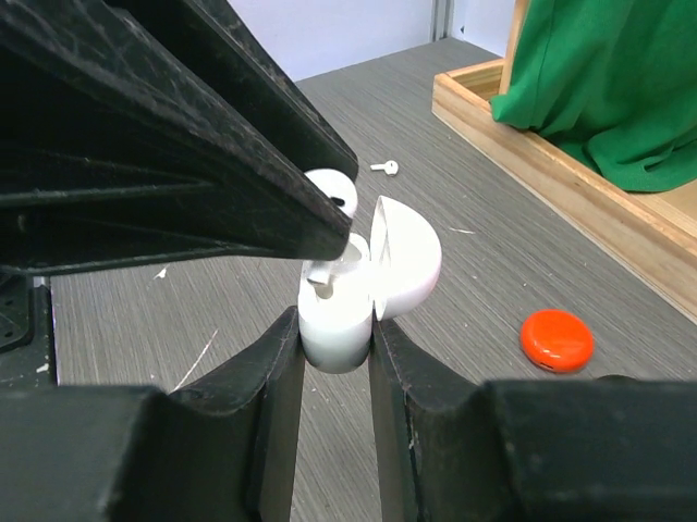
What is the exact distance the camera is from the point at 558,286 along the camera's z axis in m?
0.362

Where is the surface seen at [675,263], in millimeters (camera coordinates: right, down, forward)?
(257, -2, 326)

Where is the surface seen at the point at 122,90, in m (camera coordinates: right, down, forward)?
(-0.032, -0.026, 0.062)

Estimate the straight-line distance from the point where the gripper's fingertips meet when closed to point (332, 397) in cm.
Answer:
17.6

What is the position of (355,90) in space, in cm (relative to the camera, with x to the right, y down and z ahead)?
(2.0, -26.7, 64.9)

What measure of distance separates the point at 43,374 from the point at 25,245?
31.4 centimetres

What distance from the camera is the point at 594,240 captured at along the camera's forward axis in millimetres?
393

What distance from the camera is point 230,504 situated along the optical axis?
2.48 inches

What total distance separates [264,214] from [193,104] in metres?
0.028

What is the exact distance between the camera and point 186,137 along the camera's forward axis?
0.071 metres

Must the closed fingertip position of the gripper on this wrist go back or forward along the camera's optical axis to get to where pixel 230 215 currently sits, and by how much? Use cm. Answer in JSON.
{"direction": "back", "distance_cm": 5.6}

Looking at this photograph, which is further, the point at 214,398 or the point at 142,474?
the point at 214,398

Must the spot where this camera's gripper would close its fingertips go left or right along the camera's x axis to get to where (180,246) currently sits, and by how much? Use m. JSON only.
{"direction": "left", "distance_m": 0.036}

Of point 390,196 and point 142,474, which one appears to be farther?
point 390,196

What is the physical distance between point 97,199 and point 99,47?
1.18 inches

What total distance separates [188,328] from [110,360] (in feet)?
0.213

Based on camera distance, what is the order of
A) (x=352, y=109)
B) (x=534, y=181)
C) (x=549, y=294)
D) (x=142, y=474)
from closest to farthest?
(x=142, y=474) < (x=549, y=294) < (x=534, y=181) < (x=352, y=109)

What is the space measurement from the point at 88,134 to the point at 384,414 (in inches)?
2.93

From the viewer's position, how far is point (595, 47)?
33.7cm

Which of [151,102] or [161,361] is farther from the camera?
[161,361]

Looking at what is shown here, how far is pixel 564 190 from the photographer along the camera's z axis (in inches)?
16.00

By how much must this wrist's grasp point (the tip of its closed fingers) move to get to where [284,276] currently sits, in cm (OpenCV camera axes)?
(-5.1, -0.8, 24.3)

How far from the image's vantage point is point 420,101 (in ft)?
2.004

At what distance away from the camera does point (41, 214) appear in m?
0.091

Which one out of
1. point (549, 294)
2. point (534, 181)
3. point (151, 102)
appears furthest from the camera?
point (534, 181)

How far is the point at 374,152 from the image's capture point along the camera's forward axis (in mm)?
526

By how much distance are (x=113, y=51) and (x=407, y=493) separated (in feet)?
0.260
